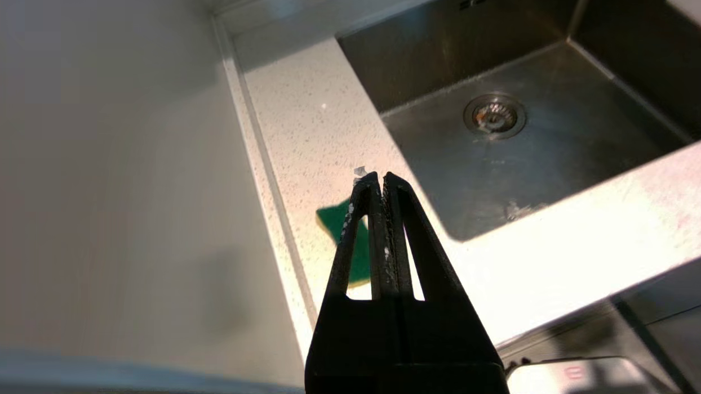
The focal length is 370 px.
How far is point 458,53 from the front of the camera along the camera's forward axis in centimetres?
74.4

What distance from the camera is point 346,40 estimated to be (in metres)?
0.643

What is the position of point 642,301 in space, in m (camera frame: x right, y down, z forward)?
(0.776, 0.280, 0.964)

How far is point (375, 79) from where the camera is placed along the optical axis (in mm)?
707

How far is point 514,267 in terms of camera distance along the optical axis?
0.373m

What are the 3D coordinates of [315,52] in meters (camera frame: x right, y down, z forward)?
(-0.059, -0.243, 0.618)

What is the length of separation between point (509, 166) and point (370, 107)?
0.313m

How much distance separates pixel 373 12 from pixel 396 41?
63 millimetres

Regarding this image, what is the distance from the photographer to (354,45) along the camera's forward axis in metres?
0.652

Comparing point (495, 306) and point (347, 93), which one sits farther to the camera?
point (347, 93)

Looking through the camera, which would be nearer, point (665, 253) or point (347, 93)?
point (665, 253)

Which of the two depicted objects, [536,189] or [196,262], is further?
[536,189]

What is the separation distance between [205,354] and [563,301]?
32.0 centimetres

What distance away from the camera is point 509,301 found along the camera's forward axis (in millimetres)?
358

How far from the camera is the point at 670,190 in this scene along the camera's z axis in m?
0.374

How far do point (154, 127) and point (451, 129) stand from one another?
0.601 metres

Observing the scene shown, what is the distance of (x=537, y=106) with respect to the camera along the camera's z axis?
2.430 feet

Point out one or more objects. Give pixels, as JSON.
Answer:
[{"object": "green sponge", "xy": [334, 222]}]
